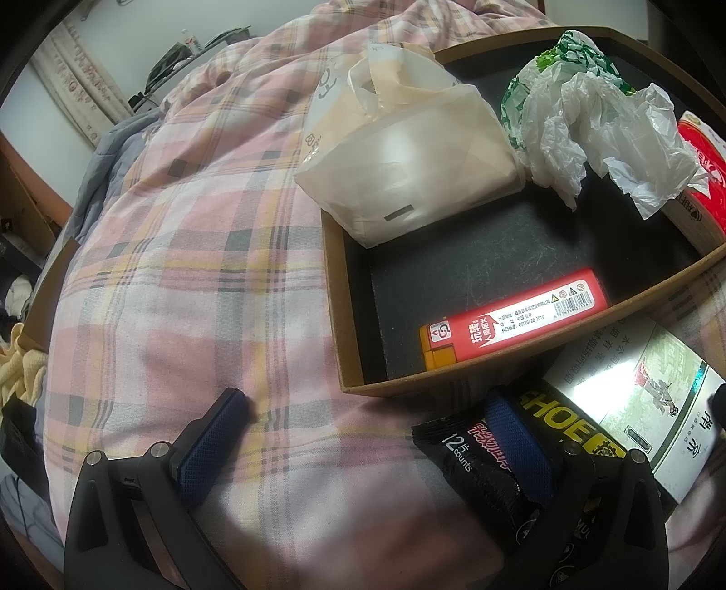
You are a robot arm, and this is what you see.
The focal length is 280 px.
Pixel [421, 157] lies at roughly 9.0 cm from the camera.
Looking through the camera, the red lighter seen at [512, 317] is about 8.5 cm away.
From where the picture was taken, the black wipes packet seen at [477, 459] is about 7.6 cm away.
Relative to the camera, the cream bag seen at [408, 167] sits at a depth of 9.4 cm.
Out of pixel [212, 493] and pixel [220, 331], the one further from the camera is pixel [220, 331].
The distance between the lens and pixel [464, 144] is 8.2 cm.
